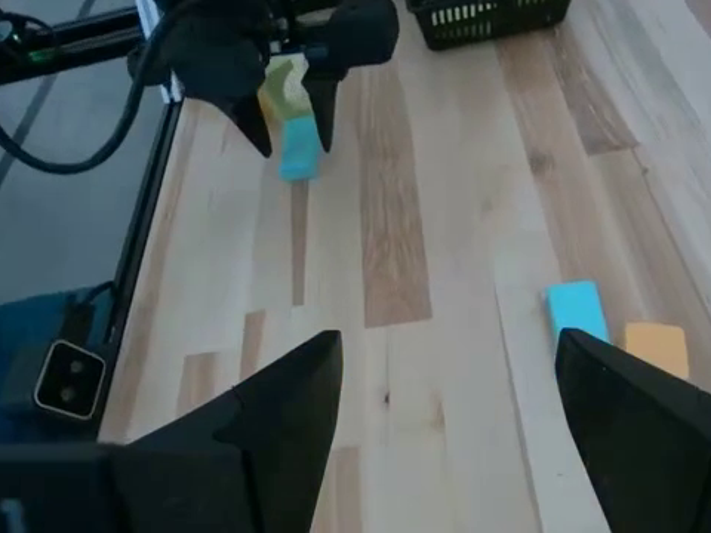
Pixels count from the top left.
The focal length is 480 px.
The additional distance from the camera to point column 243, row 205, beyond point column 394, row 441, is 13.7 centimetres.
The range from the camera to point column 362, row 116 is 43.3 centimetres.
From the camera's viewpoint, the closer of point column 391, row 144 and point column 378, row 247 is point column 378, row 247.
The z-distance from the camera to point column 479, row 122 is 39.1 centimetres.
